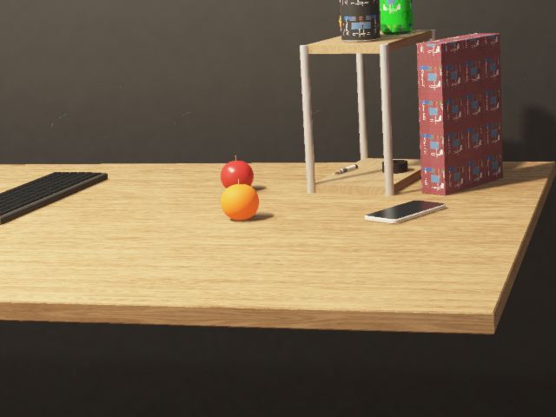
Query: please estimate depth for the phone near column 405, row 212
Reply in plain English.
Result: Close to 7.7 ft.
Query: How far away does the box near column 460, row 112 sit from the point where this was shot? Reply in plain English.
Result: Approximately 8.3 ft.
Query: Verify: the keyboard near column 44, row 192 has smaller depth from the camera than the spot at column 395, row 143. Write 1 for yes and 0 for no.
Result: 1
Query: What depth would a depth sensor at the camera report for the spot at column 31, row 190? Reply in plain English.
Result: Depth: 8.9 ft.
